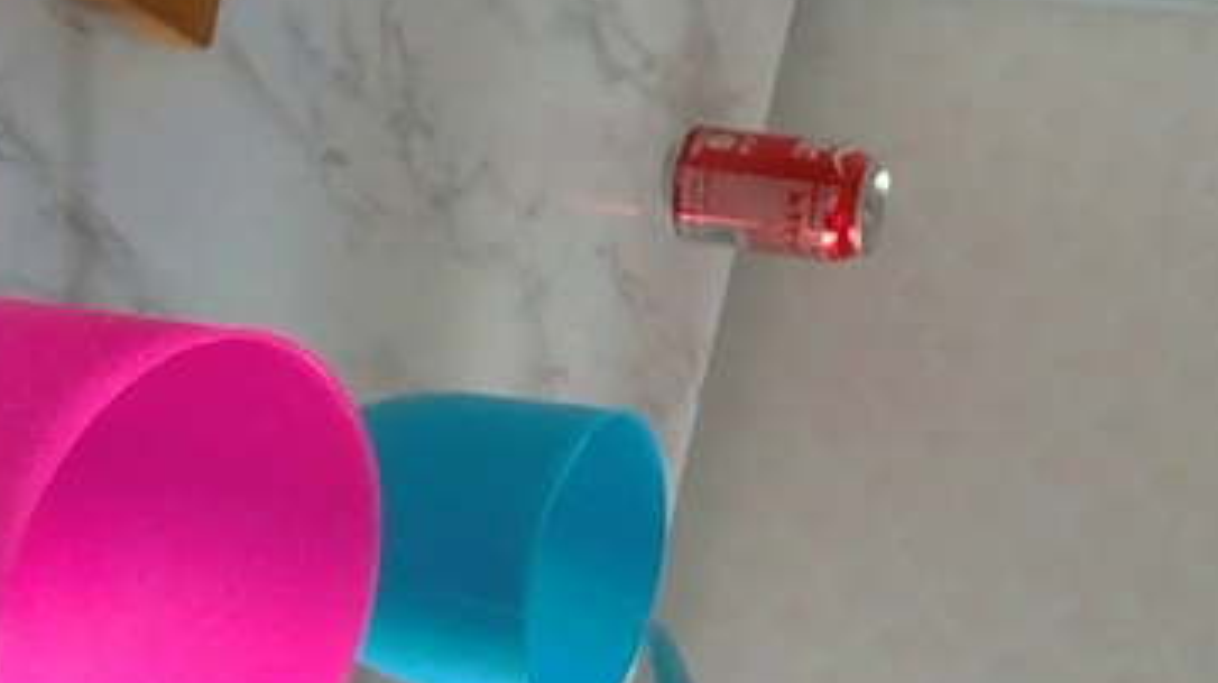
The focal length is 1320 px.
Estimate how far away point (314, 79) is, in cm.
44.7
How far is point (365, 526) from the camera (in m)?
0.233
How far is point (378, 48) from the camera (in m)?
0.475
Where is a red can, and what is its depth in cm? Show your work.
Pixel: (762, 193)
Opposite edges: (667, 178), (883, 209)
Span in pixels = sqrt((883 - 667)**2 + (209 - 178)**2) = 218 px
Physical span ~ 12.2 cm
Depth = focal length * physical span / span in pixels = 1320 * 12.2 / 218 = 73.9 cm
